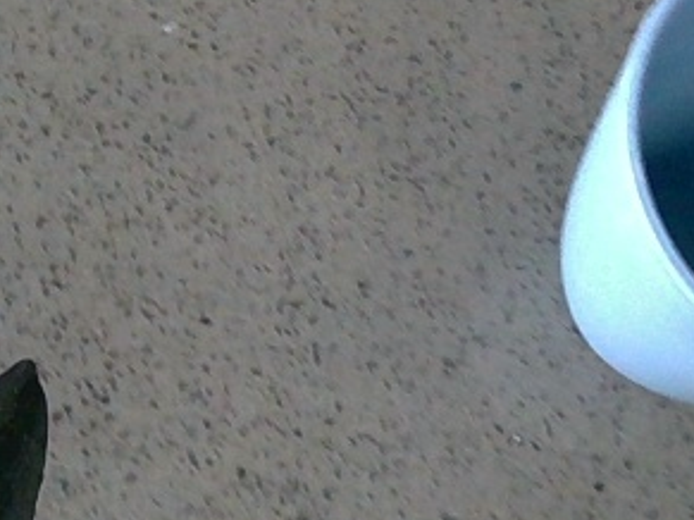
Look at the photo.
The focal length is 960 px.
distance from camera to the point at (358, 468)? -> Around 22.9 cm
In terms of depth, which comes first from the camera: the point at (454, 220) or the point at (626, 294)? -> The point at (626, 294)
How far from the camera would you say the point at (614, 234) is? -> Around 15.2 cm
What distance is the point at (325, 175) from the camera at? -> Around 24.8 cm
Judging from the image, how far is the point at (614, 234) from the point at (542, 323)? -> Around 8.7 cm
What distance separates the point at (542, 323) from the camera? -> Around 23.7 cm
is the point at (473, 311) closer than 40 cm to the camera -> Yes
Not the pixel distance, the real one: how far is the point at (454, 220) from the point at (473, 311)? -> Around 2.4 cm
